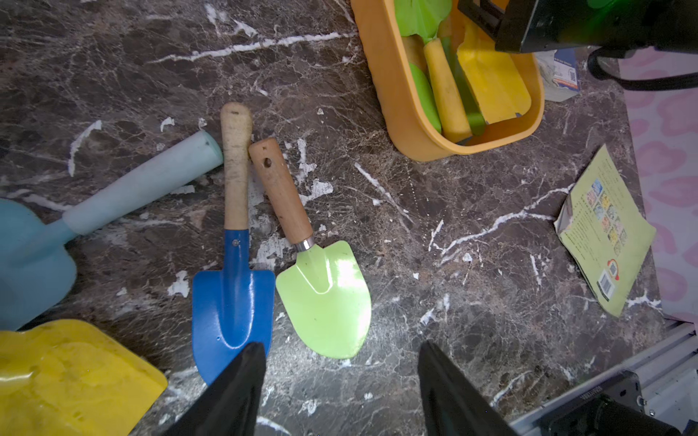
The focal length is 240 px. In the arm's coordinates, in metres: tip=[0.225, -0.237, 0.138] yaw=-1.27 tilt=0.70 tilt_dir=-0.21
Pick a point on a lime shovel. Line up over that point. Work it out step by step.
Lime shovel: pixel (323, 289)
Spot straight below the gripper: (287, 299)
Gap right in the image ≈ 0.033 m
Gap up in the image ≈ 0.005 m
Image right, in the arm's axes = (cos(yaw), sin(yaw)) = (cos(-1.27), sin(-1.27)) = (0.296, -0.955)
Image up, in the arm's axes = (-sin(yaw), cos(yaw)) = (0.955, 0.296)
Move = gap right × image right + gap up × image up = 0.033 × (0.296, -0.955) + 0.005 × (0.955, 0.296) = (0.015, -0.030) m
Goal = tip + move = (0.225, -0.237) + (0.015, -0.030) = (0.240, -0.267) m
Distance to move = √(0.015² + (-0.030)²) = 0.034 m
Lined up before the move (within 0.02 m)? 0.034 ≥ 0.02, so no
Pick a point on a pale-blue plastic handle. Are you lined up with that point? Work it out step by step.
Pale-blue plastic handle: pixel (195, 156)
Spot straight below the gripper: (287, 299)
Gap right in the image ≈ -0.069 m
Gap up in the image ≈ 0.100 m
Image right, in the arm's axes = (cos(yaw), sin(yaw)) = (cos(-1.27), sin(-1.27)) = (0.296, -0.955)
Image up, in the arm's axes = (-sin(yaw), cos(yaw)) = (0.955, 0.296)
Move = gap right × image right + gap up × image up = -0.069 × (0.296, -0.955) + 0.100 × (0.955, 0.296) = (0.075, 0.095) m
Goal = tip + move = (0.225, -0.237) + (0.075, 0.095) = (0.300, -0.142) m
Distance to move = √(0.075² + 0.095²) = 0.121 m
Lined up (within 0.02 m)? 0.121 ≥ 0.02, so no
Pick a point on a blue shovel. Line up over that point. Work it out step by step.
Blue shovel: pixel (233, 293)
Spot straight below the gripper: (287, 299)
Gap right in the image ≈ -0.042 m
Gap up in the image ≈ 0.008 m
Image right, in the arm's axes = (cos(yaw), sin(yaw)) = (cos(-1.27), sin(-1.27)) = (0.296, -0.955)
Image up, in the arm's axes = (-sin(yaw), cos(yaw)) = (0.955, 0.296)
Move = gap right × image right + gap up × image up = -0.042 × (0.296, -0.955) + 0.008 × (0.955, 0.296) = (-0.005, 0.042) m
Goal = tip + move = (0.225, -0.237) + (-0.005, 0.042) = (0.220, -0.195) m
Distance to move = √((-0.005)² + 0.042²) = 0.042 m
Lined up before the move (within 0.02 m)? 0.042 ≥ 0.02, so no
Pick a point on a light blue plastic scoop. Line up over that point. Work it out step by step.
Light blue plastic scoop: pixel (129, 196)
Spot straight below the gripper: (287, 299)
Gap right in the image ≈ -0.109 m
Gap up in the image ≈ 0.074 m
Image right, in the arm's axes = (cos(yaw), sin(yaw)) = (cos(-1.27), sin(-1.27)) = (0.296, -0.955)
Image up, in the arm's axes = (-sin(yaw), cos(yaw)) = (0.955, 0.296)
Move = gap right × image right + gap up × image up = -0.109 × (0.296, -0.955) + 0.074 × (0.955, 0.296) = (0.038, 0.126) m
Goal = tip + move = (0.225, -0.237) + (0.038, 0.126) = (0.263, -0.111) m
Distance to move = √(0.038² + 0.126²) = 0.132 m
Lined up before the move (within 0.02 m)? 0.132 ≥ 0.02, so no
